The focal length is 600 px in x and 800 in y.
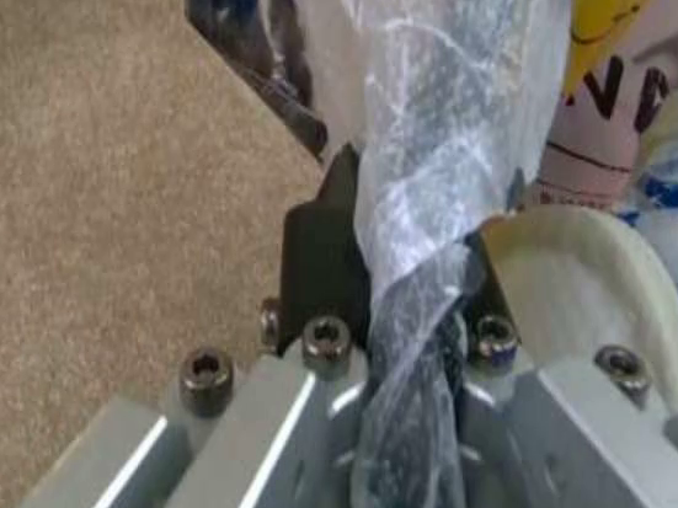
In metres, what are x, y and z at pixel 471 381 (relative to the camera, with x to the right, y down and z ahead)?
(0.021, 0.015, 0.098)

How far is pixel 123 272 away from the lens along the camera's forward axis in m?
0.409

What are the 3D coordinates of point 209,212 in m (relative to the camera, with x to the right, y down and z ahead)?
(-0.096, -0.024, 0.446)

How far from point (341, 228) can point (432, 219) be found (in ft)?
0.079

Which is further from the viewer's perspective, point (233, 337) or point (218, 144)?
point (218, 144)

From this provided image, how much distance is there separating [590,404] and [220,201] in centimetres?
39.2

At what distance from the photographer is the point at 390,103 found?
3.80 inches

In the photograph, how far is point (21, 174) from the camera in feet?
1.382

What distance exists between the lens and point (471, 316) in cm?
10.3

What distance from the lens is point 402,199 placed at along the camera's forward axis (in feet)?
0.318

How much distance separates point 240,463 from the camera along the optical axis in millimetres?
75

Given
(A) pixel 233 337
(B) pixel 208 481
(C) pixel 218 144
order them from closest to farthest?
(B) pixel 208 481, (A) pixel 233 337, (C) pixel 218 144

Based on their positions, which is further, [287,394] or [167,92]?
[167,92]

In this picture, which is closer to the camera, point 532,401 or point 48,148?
point 532,401

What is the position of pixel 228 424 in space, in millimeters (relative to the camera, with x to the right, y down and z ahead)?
(-15, 17, 81)

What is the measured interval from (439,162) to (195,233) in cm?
36.0

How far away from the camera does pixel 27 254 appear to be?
1.303 ft

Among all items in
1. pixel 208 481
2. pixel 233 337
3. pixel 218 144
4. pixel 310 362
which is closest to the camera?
pixel 208 481

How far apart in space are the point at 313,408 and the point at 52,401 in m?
0.326

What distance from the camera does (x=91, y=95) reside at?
1.525ft

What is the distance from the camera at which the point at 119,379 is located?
14.89 inches

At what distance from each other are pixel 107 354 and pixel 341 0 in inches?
12.80

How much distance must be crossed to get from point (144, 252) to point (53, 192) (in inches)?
2.95
